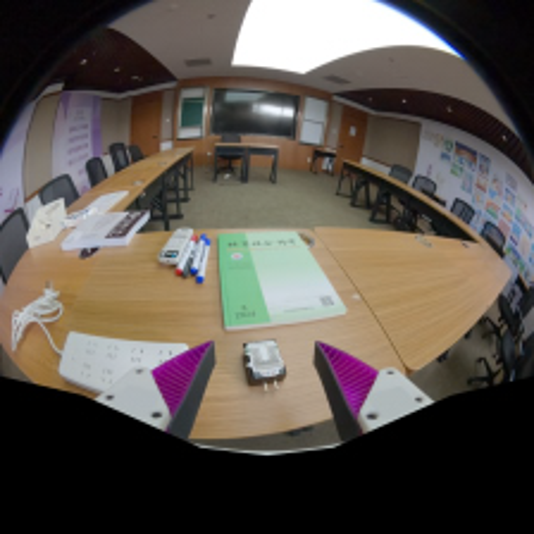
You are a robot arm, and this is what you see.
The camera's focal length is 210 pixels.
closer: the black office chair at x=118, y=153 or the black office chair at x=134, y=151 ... The black office chair at x=118, y=153.
